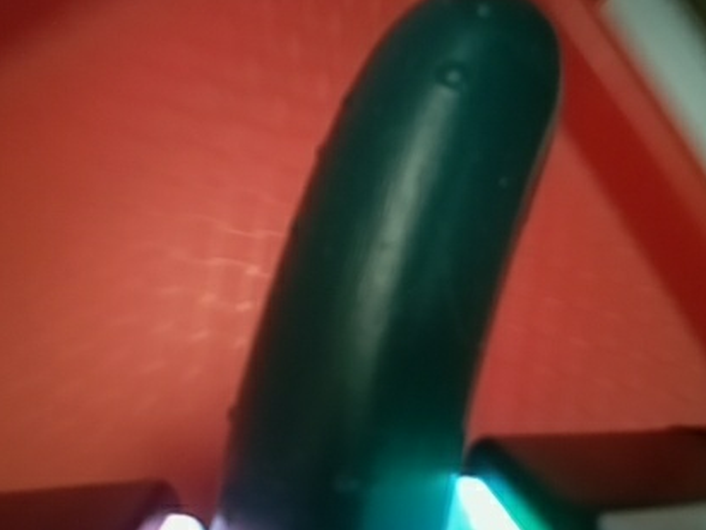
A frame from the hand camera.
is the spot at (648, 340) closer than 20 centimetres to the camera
Yes.
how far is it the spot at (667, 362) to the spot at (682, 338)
Approximately 0.8 centimetres.
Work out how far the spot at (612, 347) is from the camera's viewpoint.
Approximately 14.2 centimetres.
